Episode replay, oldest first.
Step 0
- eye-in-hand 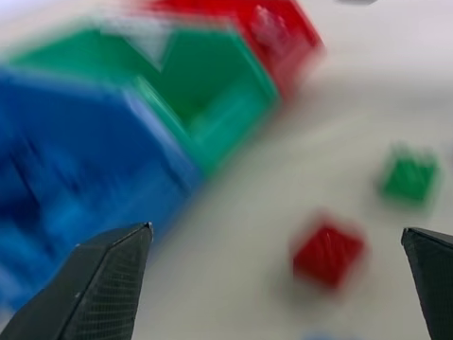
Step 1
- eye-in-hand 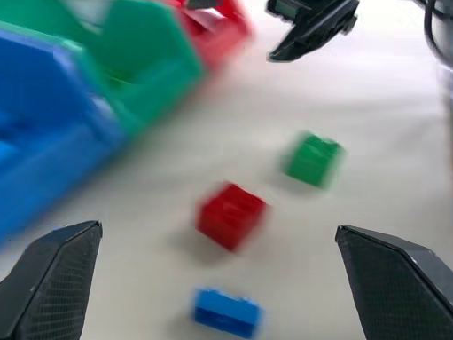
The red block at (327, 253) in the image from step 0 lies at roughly 20 cm from the camera.
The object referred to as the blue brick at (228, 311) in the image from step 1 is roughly 3 cm long.
